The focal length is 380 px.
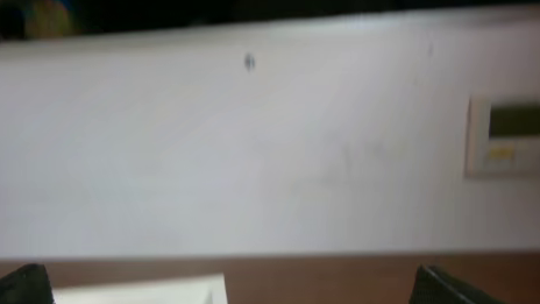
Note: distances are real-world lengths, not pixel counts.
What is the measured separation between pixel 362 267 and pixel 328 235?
7.3cm

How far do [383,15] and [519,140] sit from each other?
0.288 meters

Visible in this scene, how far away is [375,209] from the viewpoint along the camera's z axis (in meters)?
0.657

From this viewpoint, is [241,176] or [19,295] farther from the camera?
[241,176]

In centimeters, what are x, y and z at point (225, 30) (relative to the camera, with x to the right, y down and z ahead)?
(-7.1, -19.1, 58.9)

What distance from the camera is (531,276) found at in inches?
23.64

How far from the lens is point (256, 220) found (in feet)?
2.145

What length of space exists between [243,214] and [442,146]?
1.121ft

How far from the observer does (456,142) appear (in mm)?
636

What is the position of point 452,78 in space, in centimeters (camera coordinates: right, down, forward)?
(28.0, -11.4, 61.5)

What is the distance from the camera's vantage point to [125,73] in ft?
1.954

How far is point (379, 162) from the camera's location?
641 millimetres

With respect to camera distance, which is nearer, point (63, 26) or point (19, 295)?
point (19, 295)

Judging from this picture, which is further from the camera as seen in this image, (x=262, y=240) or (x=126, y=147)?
(x=262, y=240)

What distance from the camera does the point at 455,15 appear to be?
59.6 cm

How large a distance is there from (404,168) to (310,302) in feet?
0.876

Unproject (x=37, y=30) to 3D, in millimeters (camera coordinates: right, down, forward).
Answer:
(-389, -203, 586)

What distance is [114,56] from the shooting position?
58.9 cm

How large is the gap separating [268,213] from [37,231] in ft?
1.372

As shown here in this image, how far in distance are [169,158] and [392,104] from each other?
14.71 inches

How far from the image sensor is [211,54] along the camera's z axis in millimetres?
595
